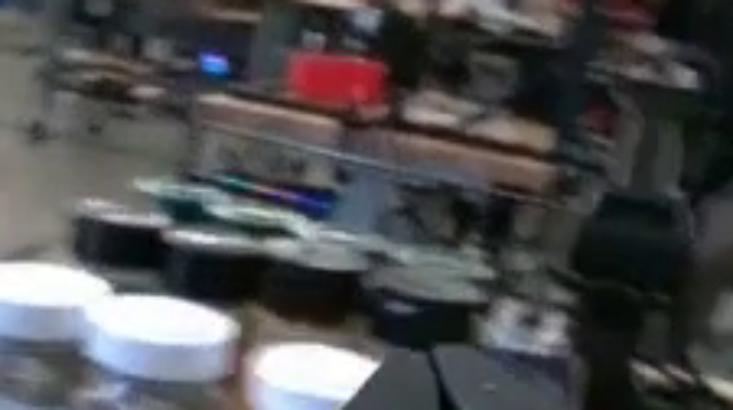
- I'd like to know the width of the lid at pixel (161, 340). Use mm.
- 45 mm
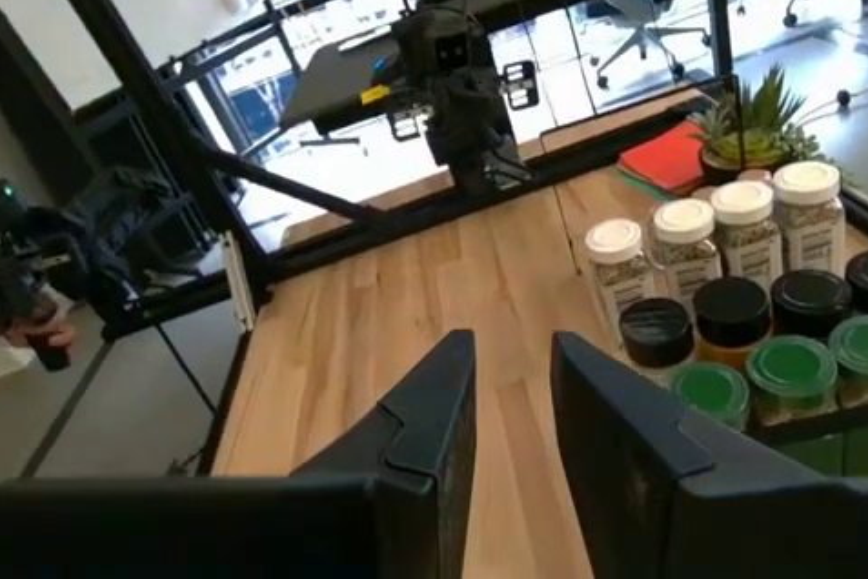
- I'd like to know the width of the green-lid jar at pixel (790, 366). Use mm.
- 42 mm
